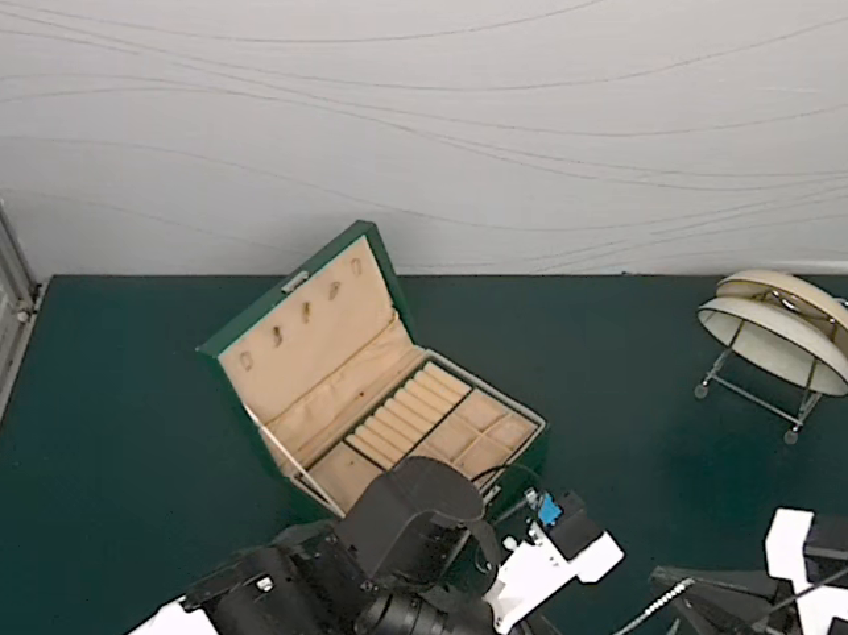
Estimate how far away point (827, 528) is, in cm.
55.1
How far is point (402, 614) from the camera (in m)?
0.58
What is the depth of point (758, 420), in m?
1.09
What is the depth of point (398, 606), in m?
0.58
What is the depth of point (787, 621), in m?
0.60
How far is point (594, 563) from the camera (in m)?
0.60
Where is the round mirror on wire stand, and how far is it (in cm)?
(790, 344), 94.2 cm
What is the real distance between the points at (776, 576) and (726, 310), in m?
0.47
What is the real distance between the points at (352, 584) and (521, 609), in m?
0.11
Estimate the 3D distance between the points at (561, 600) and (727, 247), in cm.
77.0
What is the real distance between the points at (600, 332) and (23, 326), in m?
0.74
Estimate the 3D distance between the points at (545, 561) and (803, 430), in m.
0.57
